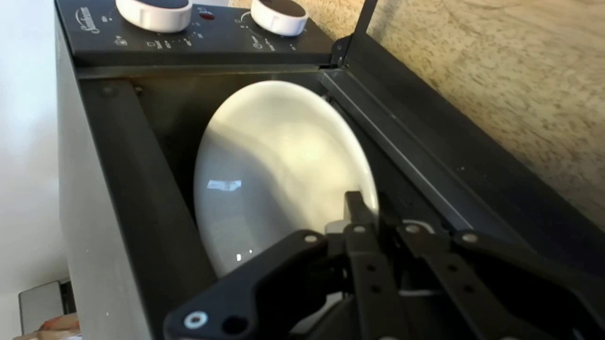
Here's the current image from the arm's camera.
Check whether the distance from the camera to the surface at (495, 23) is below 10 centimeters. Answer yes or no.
no
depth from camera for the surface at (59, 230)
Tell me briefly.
I'd say 166.2 centimeters.
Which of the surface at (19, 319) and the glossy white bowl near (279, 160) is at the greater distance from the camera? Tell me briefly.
The surface at (19, 319) is more distant.
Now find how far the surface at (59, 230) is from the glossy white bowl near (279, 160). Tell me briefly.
It comes to 188.2 centimeters.
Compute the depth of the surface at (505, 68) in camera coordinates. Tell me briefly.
The surface at (505, 68) sits about 20.7 centimeters away.
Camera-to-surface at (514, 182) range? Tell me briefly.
I'd estimate 19.0 centimeters.
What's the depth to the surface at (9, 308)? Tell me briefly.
The camera is 169.9 centimeters from the surface at (9, 308).
